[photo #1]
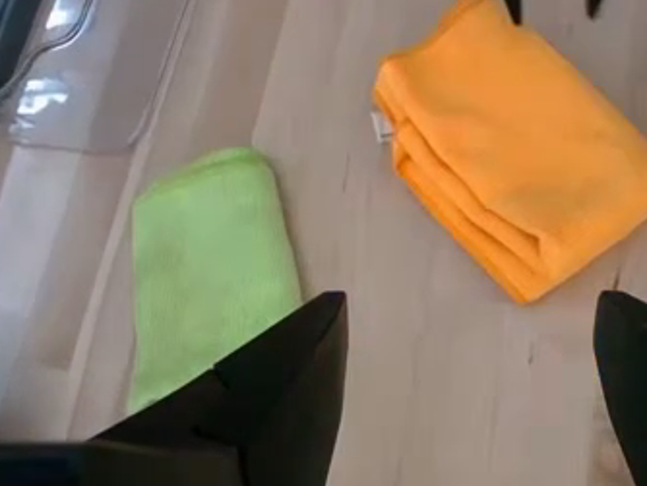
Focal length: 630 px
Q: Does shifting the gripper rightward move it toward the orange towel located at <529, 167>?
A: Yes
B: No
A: A
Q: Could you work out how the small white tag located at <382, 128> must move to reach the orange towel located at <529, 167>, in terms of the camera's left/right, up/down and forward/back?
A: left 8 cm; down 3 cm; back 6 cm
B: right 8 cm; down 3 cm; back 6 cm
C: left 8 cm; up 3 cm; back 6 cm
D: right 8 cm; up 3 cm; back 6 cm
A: B
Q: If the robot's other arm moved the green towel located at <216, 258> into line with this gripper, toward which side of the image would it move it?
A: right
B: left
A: A
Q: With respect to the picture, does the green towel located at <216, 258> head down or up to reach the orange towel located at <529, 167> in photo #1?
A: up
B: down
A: A
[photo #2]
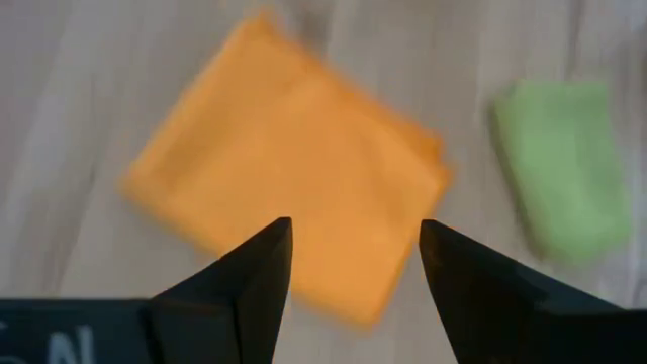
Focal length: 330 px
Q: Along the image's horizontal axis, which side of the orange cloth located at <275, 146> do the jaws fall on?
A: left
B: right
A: B
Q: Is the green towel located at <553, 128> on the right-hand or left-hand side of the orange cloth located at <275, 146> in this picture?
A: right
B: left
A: A
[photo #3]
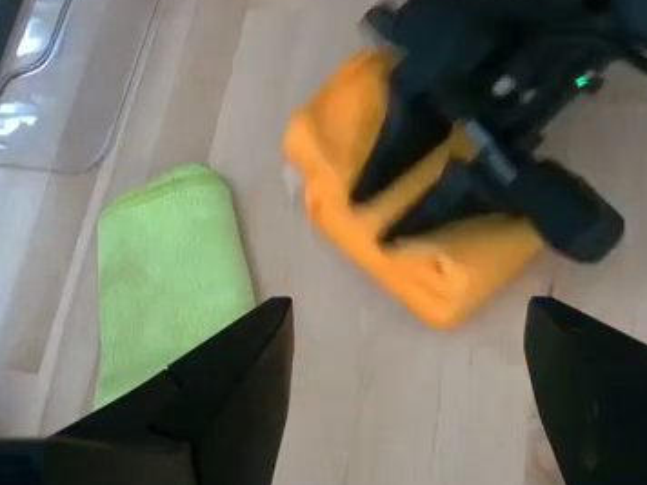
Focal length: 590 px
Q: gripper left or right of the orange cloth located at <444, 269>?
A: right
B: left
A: B
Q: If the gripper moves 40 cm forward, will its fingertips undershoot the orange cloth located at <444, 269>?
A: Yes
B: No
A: B
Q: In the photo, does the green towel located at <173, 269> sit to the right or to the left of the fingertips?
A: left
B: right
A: A
